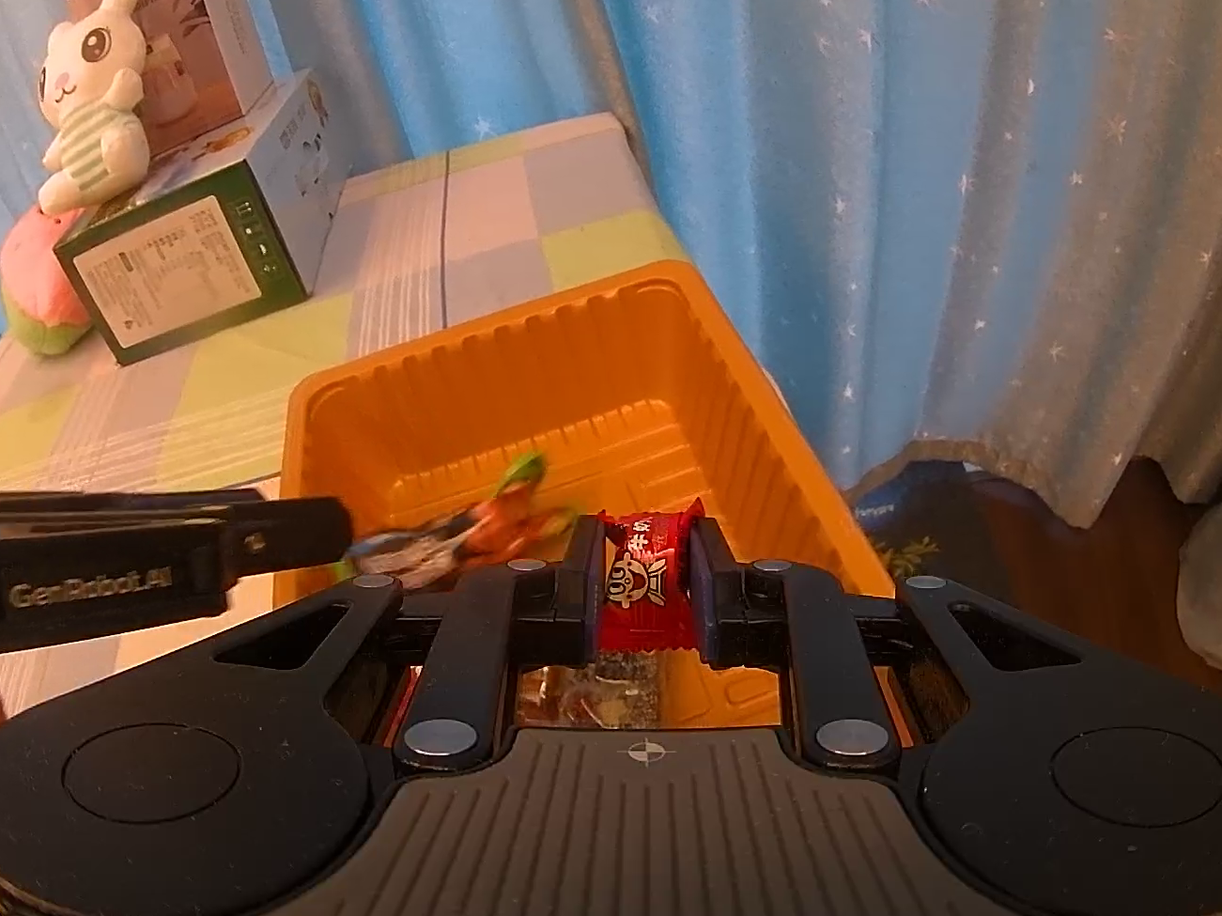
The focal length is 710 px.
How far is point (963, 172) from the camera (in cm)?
78.3
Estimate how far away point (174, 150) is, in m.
0.507
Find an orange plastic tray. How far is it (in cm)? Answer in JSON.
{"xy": [628, 375], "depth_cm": 37.3}
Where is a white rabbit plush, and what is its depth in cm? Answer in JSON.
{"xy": [96, 155], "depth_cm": 41.2}
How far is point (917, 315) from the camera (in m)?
0.936
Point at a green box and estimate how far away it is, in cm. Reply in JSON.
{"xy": [216, 243], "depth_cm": 46.3}
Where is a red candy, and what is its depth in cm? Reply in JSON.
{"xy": [644, 613], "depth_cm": 12.4}
